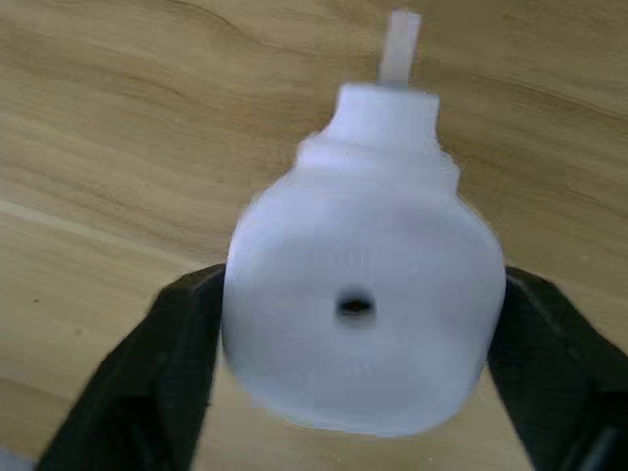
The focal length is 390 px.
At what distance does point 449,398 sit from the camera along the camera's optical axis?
84 mm

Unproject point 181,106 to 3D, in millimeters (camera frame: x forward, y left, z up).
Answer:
(117, 42, 40)

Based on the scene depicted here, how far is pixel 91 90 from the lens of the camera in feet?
0.387

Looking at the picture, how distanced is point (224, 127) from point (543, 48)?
9.2 centimetres

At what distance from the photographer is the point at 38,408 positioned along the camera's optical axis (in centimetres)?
15.9

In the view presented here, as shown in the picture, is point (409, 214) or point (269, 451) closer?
point (409, 214)

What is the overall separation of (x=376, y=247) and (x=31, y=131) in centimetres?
12.2

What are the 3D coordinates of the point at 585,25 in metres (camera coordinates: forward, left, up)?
(0.097, -0.070, 0.055)

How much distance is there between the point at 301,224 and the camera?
0.077 meters

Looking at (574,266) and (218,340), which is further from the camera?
(574,266)

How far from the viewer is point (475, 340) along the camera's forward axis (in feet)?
0.265

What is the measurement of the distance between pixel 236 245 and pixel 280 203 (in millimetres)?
13

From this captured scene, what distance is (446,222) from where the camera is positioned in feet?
0.245

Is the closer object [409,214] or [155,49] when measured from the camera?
[409,214]

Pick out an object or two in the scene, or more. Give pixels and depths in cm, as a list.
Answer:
- mosquito repellent heater (362, 305): 8.1 cm

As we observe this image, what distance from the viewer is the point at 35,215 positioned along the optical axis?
5.24 inches

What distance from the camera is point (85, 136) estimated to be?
0.403 ft

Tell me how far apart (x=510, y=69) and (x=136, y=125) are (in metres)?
0.112
